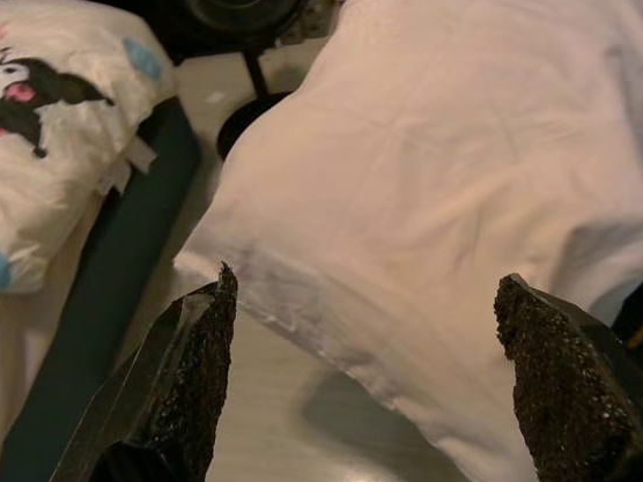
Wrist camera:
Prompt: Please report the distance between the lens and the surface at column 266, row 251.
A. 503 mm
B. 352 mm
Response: B.

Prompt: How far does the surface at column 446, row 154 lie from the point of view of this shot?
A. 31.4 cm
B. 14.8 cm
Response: A.

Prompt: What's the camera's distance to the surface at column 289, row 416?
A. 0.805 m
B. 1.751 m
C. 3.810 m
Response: A.

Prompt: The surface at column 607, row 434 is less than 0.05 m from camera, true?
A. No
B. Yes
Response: A.

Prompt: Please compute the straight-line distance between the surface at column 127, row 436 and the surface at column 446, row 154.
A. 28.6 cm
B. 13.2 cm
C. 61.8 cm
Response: A.

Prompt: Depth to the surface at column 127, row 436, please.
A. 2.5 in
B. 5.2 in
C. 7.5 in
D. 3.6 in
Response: A.

